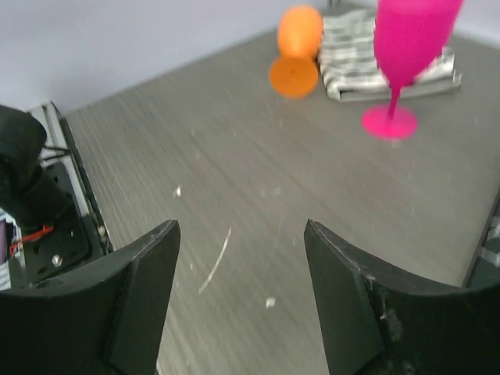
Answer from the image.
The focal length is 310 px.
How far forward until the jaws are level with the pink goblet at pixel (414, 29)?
23.9 cm.
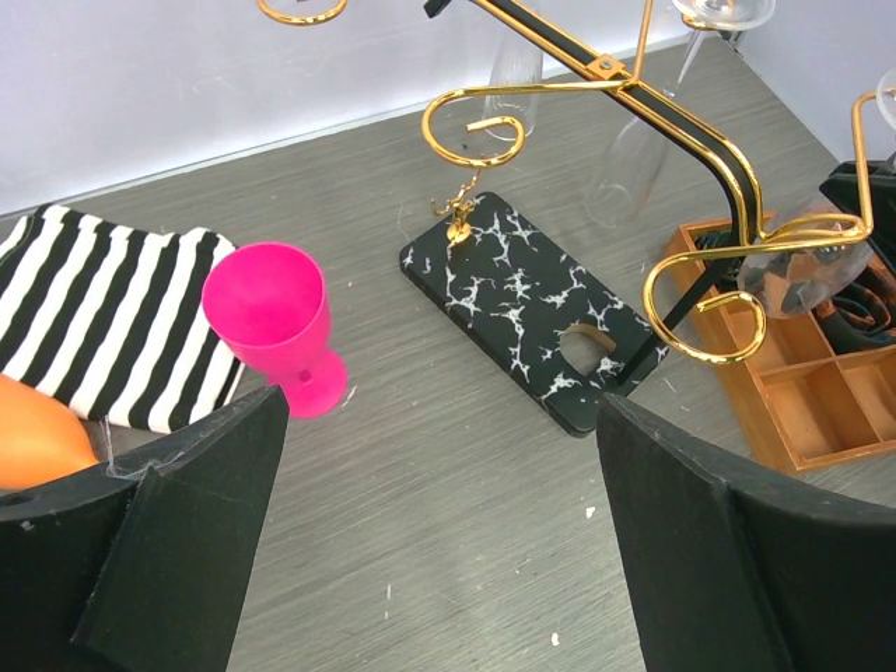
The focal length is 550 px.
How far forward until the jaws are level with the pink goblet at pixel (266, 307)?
21.3 cm.
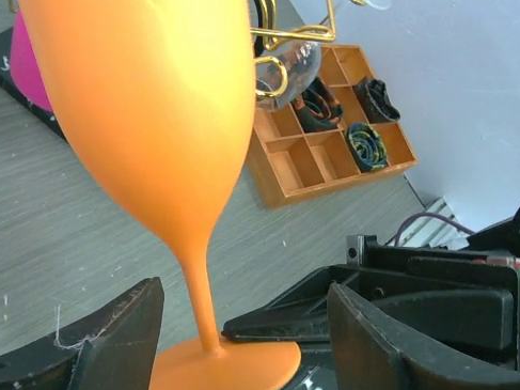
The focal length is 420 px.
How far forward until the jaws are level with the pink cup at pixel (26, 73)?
23.9 cm.
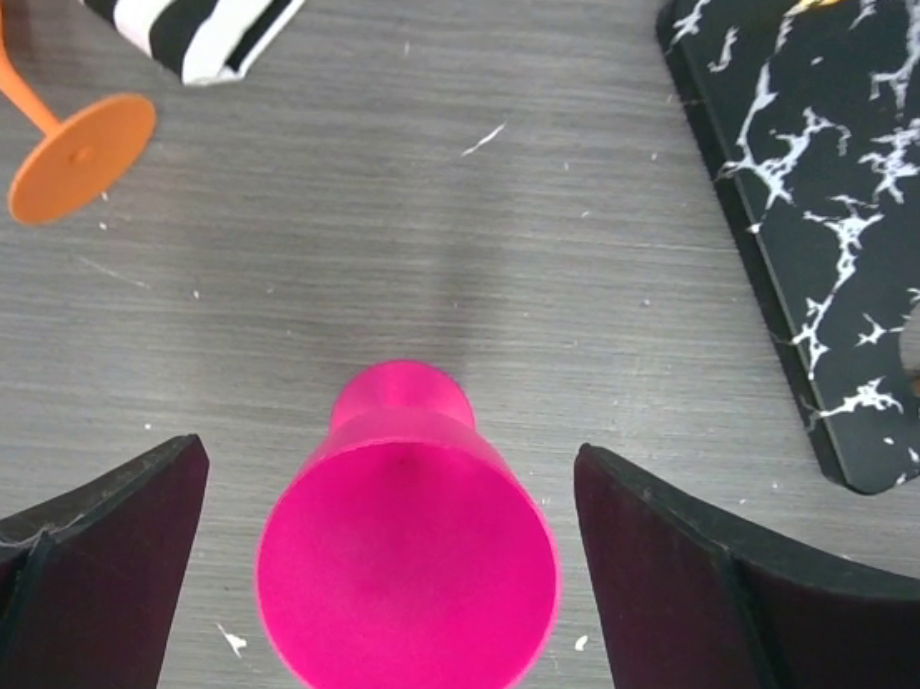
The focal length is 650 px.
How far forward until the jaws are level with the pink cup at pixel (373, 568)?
1.1 cm.
